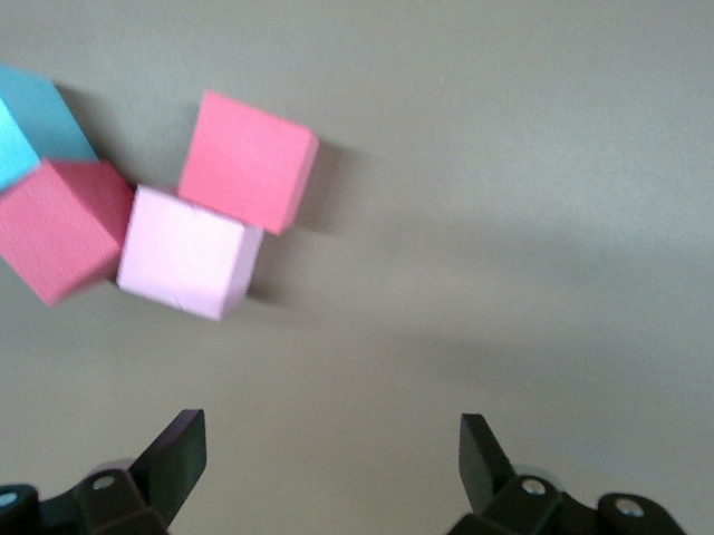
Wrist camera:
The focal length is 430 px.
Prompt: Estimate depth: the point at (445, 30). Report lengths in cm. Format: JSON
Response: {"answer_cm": 27.4}

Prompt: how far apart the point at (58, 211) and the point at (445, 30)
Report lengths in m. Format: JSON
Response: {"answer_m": 0.256}

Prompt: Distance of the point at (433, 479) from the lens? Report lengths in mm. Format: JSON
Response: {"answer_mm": 345}

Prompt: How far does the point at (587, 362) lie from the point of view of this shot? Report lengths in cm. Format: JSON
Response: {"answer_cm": 32.4}

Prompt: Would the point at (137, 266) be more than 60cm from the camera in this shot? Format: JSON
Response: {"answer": false}

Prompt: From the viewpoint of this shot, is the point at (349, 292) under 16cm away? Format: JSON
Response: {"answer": false}

